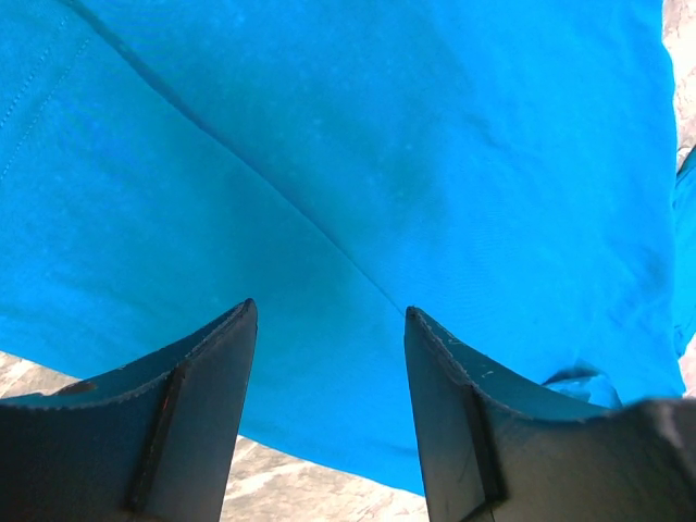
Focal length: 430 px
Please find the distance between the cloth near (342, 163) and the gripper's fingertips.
8.0 centimeters.
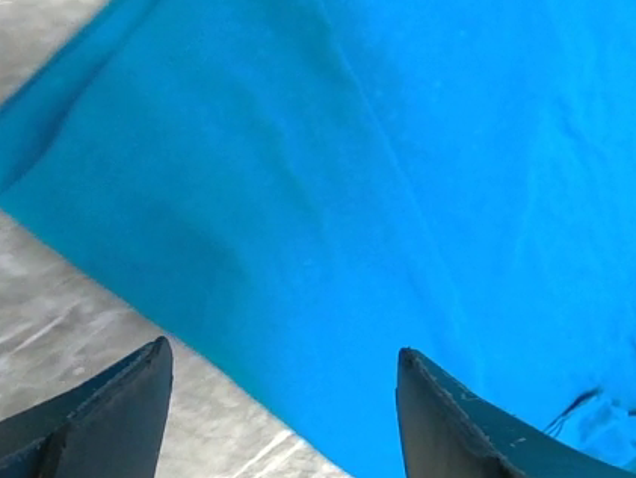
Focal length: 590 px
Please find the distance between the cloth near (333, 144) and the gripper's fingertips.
11.3 centimeters.
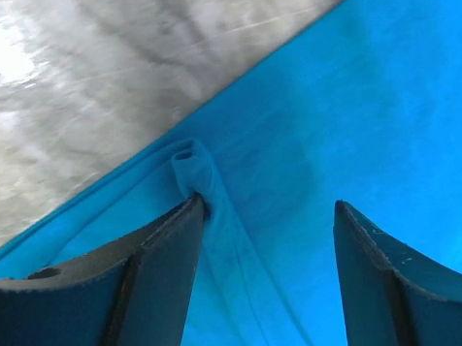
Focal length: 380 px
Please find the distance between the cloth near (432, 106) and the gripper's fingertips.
9.9 centimeters.
